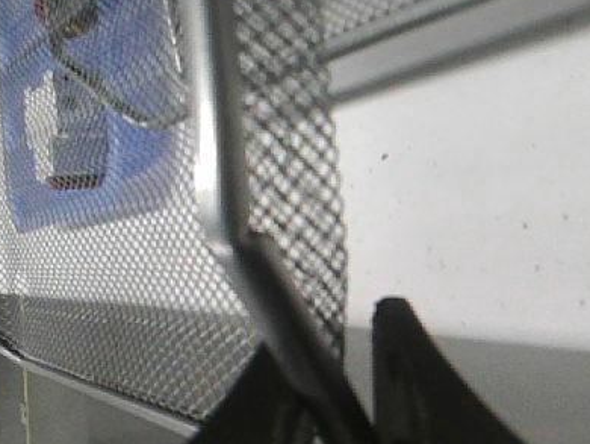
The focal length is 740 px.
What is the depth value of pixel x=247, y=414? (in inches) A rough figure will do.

~3 inches

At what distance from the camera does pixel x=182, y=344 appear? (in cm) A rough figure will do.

~23 centimeters

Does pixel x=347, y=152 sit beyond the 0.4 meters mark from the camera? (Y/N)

N

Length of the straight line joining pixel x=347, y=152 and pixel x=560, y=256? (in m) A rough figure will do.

~0.10 meters

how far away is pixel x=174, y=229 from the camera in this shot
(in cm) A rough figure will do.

~26 centimeters

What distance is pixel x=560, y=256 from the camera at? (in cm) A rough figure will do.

~20 centimeters

